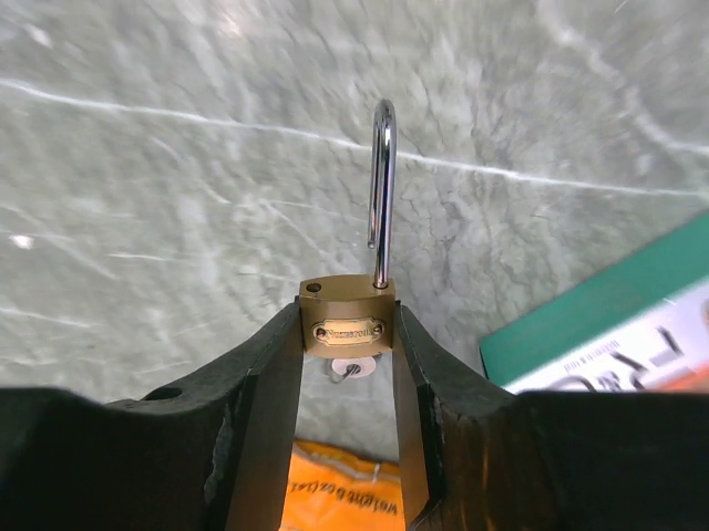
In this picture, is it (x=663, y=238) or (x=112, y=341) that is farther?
(x=112, y=341)

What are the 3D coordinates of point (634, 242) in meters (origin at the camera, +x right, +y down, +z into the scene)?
(0.129, -0.010, 0.206)

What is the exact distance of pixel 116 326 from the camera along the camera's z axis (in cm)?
25.1

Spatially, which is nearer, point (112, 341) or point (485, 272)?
point (485, 272)

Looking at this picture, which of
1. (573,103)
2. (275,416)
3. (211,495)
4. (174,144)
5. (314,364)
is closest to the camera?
(211,495)

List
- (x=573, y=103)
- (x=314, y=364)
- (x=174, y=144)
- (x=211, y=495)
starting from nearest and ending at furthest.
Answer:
(x=211, y=495), (x=573, y=103), (x=174, y=144), (x=314, y=364)

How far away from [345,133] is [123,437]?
0.569 feet

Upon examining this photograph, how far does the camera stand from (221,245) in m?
0.226

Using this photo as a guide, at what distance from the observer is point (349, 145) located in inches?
7.91

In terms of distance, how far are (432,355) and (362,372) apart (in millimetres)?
77

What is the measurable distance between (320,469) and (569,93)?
234 mm

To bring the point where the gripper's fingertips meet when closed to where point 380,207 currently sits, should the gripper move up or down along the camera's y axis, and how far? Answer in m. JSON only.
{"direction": "up", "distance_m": 0.035}

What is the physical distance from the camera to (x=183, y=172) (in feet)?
0.698

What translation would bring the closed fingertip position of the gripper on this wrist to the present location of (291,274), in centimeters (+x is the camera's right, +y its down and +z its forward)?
(-3.2, -1.2, 7.9)

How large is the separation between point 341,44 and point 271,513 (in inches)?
6.86

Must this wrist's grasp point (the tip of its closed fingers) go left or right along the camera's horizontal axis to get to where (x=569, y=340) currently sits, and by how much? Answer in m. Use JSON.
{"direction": "right", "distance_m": 0.096}

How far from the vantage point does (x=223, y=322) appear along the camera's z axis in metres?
0.243

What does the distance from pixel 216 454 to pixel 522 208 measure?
0.588ft

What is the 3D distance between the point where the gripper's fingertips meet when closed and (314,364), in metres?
0.109

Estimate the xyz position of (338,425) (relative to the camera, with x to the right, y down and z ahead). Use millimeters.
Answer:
(-15, 98, 264)

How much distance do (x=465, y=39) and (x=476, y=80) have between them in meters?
0.017

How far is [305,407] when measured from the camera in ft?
0.854

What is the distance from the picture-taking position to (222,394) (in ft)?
0.246

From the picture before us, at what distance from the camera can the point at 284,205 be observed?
0.703 feet

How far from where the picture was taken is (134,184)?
0.217m

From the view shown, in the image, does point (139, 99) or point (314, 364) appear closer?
point (139, 99)

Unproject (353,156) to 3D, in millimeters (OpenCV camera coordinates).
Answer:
(-4, -50, 202)
